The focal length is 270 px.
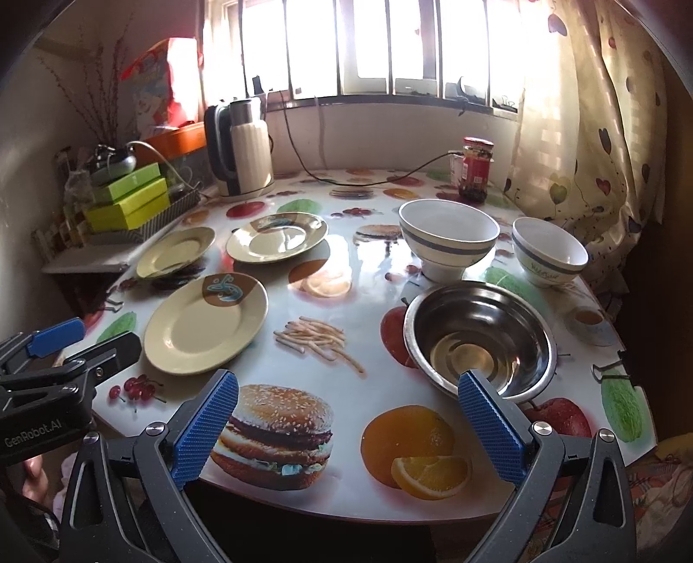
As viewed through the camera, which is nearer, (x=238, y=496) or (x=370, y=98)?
(x=238, y=496)

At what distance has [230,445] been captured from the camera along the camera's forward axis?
159 millimetres

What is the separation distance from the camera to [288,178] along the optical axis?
0.672 meters

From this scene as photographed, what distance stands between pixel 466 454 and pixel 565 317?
0.694ft

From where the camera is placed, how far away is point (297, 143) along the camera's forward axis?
680mm

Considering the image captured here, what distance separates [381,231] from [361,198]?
0.153 metres

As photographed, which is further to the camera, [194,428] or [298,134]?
[298,134]

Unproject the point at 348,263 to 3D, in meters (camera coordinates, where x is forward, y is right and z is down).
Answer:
(0.329, 0.002, -0.039)

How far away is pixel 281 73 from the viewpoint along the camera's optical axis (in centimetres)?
56.0

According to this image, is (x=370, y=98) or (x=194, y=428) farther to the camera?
(x=370, y=98)

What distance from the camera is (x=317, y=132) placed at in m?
0.656

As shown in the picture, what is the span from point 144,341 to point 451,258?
1.066ft

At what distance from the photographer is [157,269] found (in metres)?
0.339

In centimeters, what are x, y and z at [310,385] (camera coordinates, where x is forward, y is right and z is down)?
(20.0, -2.8, 7.2)

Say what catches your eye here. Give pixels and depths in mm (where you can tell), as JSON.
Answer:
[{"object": "steel bowl", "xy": [481, 338], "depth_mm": 218}, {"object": "large white bowl", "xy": [448, 236]}, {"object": "small white bowl", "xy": [548, 251]}]

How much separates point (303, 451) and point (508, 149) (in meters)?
0.842

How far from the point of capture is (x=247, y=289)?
282 mm

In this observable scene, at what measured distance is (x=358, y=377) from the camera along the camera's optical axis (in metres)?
0.204
